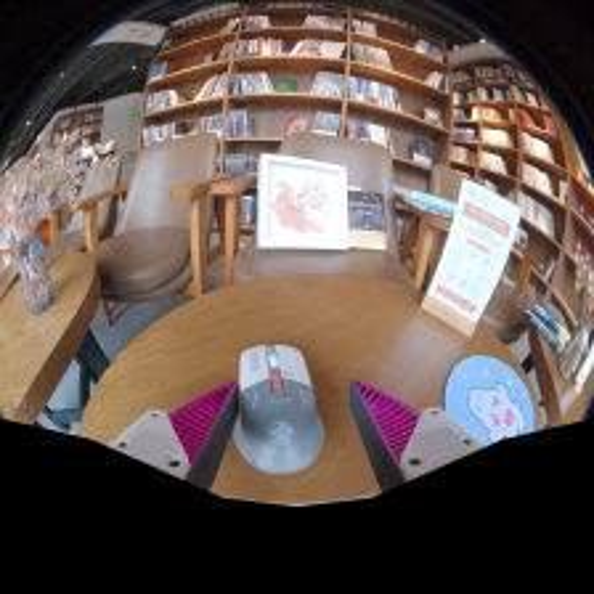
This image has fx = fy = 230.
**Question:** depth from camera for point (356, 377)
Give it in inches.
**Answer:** 8.9 inches

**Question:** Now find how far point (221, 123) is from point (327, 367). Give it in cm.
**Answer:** 189.1 centimetres

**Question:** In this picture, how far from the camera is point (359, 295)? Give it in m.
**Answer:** 0.350 metres

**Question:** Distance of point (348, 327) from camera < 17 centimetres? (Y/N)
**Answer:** N

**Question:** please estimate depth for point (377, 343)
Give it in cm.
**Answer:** 26.9 centimetres

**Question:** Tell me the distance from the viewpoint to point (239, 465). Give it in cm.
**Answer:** 14.1 centimetres

